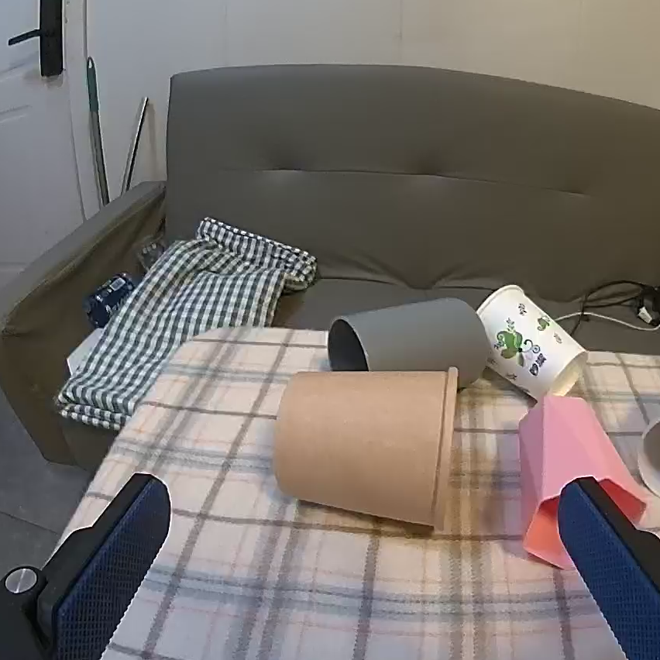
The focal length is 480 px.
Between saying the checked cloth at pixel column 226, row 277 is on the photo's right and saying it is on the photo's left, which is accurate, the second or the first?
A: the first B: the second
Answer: B: the second
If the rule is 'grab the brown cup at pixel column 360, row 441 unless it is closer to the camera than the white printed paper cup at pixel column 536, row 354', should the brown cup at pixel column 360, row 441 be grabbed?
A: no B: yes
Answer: A: no
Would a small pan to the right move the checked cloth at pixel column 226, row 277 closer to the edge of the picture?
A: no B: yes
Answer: B: yes
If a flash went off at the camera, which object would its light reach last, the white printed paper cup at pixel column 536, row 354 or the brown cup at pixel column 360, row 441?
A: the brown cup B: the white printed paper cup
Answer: B: the white printed paper cup
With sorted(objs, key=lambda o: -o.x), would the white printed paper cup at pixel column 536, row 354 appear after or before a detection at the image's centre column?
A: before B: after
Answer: A: before
